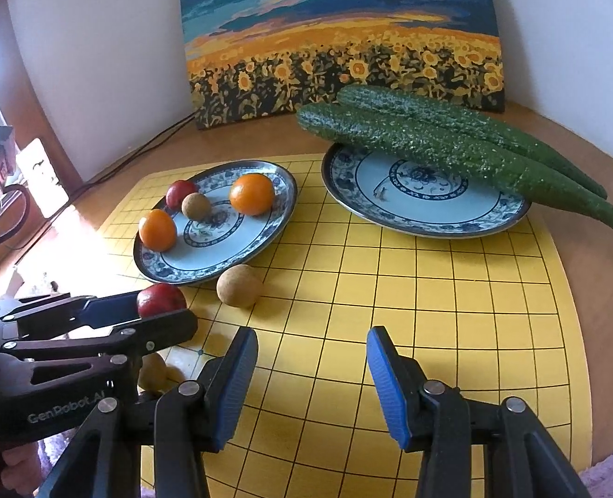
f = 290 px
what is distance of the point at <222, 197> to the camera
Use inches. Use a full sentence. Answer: Along the camera's viewing axis, the point at <222, 197> is 10.1 in out.
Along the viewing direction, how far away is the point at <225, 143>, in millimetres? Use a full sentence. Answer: From the viewpoint of this photo, the point at <225, 143> is 371 mm away.
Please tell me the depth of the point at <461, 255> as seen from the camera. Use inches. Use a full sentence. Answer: Seen from the camera, the point at <461, 255> lies at a depth of 6.5 in.
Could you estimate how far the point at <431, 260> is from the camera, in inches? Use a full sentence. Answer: The point at <431, 260> is at a depth of 6.6 in.
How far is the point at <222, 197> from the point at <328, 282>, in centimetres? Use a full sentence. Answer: The estimated distance from the point at <328, 282> to the point at <222, 197> is 14.2 cm.
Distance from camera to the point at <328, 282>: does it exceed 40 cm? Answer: No
